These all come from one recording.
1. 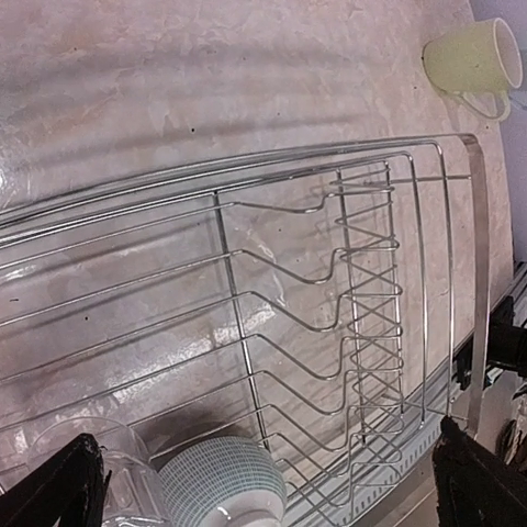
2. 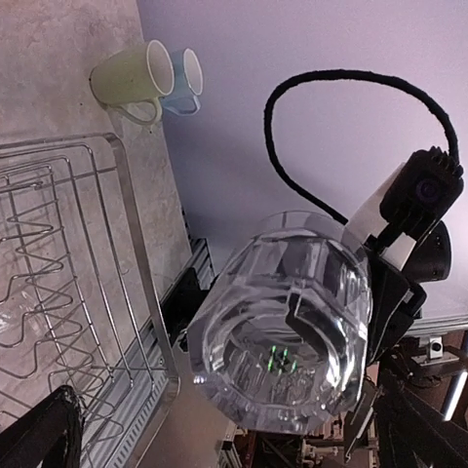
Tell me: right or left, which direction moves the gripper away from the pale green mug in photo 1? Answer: left
